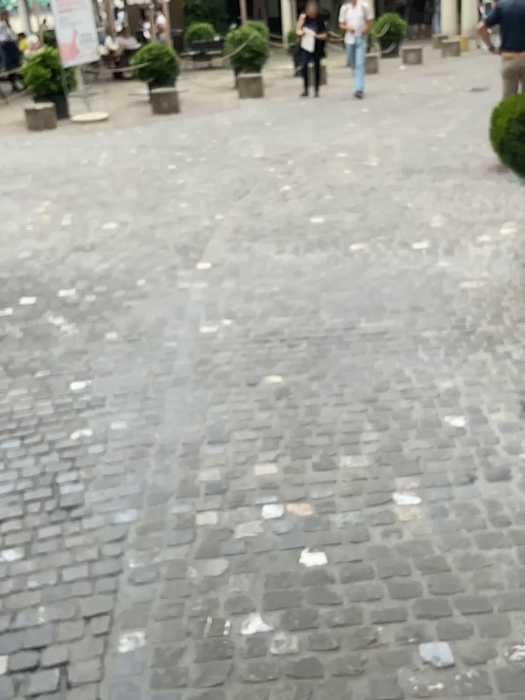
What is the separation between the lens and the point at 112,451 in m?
3.88

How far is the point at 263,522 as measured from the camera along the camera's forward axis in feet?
10.6

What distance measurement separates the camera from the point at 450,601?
2.67 m

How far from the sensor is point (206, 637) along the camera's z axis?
2.63 meters

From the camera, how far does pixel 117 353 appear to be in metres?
5.00

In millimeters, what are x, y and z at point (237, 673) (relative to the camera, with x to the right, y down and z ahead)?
(-66, 837, 2474)

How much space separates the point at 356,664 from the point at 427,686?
0.20 m

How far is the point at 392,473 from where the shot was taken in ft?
11.4

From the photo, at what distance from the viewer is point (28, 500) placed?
354 cm

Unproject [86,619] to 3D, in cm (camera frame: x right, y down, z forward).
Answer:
(-51, 78, 277)

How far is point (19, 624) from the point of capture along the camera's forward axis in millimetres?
2780

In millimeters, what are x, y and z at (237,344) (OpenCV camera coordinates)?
(-133, -28, 4978)

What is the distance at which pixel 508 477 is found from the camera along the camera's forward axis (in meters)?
3.35
